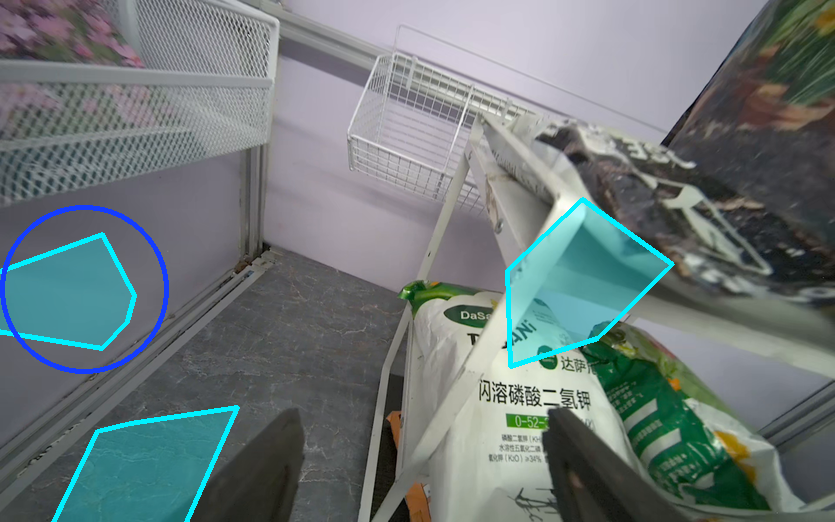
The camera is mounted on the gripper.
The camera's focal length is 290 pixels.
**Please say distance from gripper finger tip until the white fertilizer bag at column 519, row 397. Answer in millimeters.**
154

